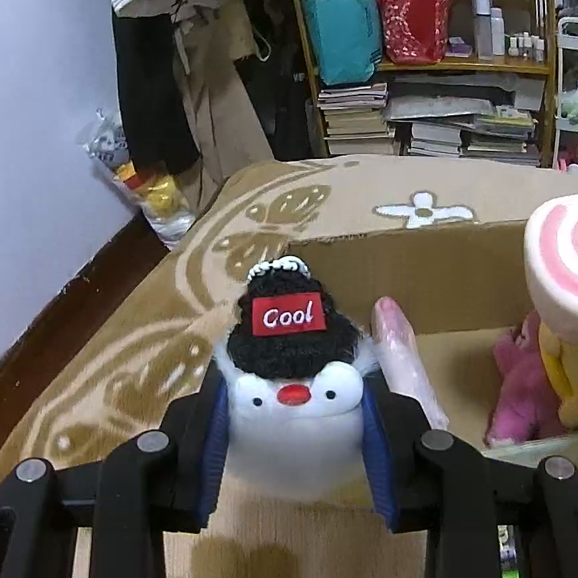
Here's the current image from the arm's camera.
Query: Knock the penguin plush into the plastic-wrapped pink toy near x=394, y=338: which way does the plastic-wrapped pink toy go on camera, left or right?
Result: Right.
Query: Is a leftward move in the image the correct choice for getting from the penguin plush to the plastic-wrapped pink toy?
Result: No.
Query: If the camera may only move in a straight line, which of the penguin plush or the plastic-wrapped pink toy is the longer trip to bump?
Result: The plastic-wrapped pink toy.
Query: If a ripple spread out evenly in all directions from the camera, which object would it pass first, the penguin plush or the plastic-wrapped pink toy?
Result: The penguin plush.
